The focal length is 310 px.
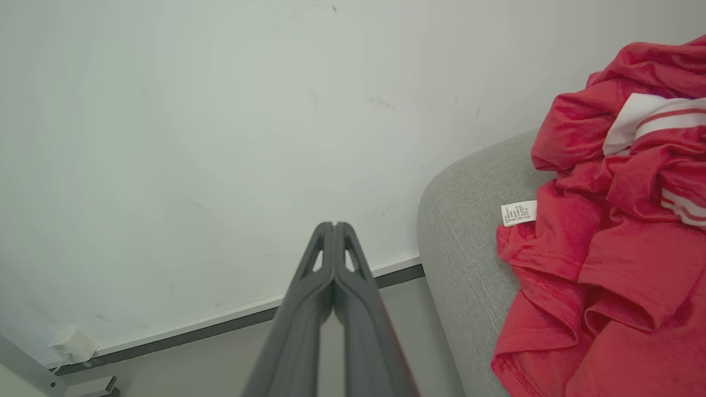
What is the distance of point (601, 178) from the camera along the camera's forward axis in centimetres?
23.5

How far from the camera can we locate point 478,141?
574mm

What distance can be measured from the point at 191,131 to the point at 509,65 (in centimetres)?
56.4

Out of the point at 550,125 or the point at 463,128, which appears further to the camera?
the point at 463,128

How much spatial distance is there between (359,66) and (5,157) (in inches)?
28.24

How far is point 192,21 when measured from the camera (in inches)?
17.82

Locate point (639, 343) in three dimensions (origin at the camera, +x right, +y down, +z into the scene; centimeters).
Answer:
(15.0, 7.6, 16.3)

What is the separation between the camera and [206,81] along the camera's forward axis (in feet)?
1.63

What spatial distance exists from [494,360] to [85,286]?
0.91 metres

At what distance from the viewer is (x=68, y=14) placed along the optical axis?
0.43m

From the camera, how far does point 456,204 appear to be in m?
0.38

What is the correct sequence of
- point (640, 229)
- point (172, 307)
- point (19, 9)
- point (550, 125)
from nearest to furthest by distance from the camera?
point (640, 229)
point (550, 125)
point (19, 9)
point (172, 307)

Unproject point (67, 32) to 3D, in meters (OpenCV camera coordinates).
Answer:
(-0.465, -0.270, 0.446)

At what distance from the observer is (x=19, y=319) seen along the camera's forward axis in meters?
0.76

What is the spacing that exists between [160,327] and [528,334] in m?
0.89

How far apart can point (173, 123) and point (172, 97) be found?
0.05 m

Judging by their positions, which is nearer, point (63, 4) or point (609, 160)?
point (609, 160)

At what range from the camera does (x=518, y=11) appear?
1.544 feet

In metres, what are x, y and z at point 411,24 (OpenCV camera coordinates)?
(0.091, -0.272, 0.473)

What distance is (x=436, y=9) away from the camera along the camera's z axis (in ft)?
1.52

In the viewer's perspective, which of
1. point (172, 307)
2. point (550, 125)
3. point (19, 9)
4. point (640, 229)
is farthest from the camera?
point (172, 307)

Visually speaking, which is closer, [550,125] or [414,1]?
[550,125]

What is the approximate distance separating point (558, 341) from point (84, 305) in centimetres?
100.1
